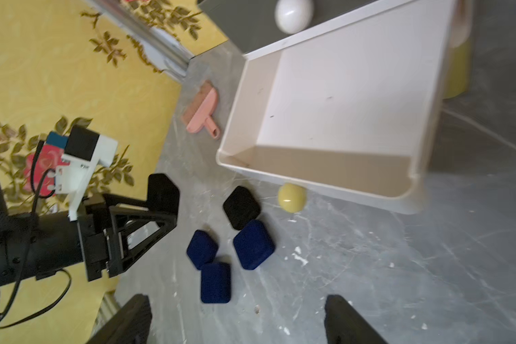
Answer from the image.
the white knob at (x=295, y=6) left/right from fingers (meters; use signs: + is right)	0.05
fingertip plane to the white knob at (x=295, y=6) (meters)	0.16
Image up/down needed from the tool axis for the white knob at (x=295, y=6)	up
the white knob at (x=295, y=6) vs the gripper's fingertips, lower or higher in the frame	higher
